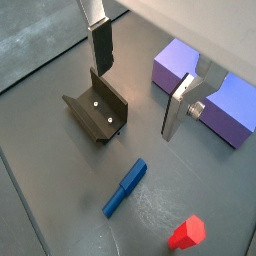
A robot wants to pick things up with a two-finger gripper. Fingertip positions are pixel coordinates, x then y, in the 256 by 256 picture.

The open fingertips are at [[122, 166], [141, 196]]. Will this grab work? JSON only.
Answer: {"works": true}

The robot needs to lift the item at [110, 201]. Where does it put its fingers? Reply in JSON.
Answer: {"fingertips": [[117, 178], [134, 200]]}

